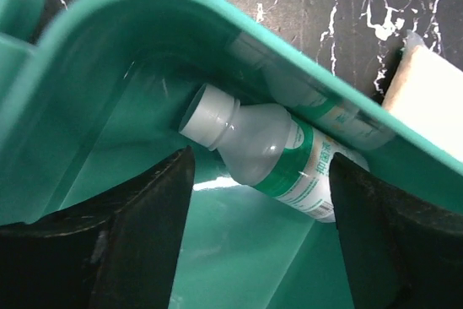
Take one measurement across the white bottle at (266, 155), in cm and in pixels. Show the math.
Real span ≈ 3.8 cm
Opposite edges: (248, 185), (290, 116)
Span in pixels = √((290 − 248)² + (185 − 116)²) = 81 px
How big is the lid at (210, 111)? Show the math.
Real span ≈ 2.7 cm
Opposite edges: (194, 141), (221, 91)
Span in pixels = √((221 − 194)² + (141 − 91)²) = 57 px
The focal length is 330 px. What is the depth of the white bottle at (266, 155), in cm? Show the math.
Distance from the camera = focal length × real span ÷ span in pixels = 330 × 3.8 ÷ 81 = 15.5 cm
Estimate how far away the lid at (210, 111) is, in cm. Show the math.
Distance from the camera = focal length × real span ÷ span in pixels = 330 × 2.7 ÷ 57 = 15.6 cm
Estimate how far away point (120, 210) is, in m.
0.081
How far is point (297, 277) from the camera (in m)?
0.217
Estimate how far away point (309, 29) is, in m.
0.206
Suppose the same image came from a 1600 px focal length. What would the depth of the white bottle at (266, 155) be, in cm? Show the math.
Distance from the camera = focal length × real span ÷ span in pixels = 1600 × 3.8 ÷ 81 = 75.1 cm
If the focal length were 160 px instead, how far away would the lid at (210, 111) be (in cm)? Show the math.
Distance from the camera = focal length × real span ÷ span in pixels = 160 × 2.7 ÷ 57 = 7.6 cm
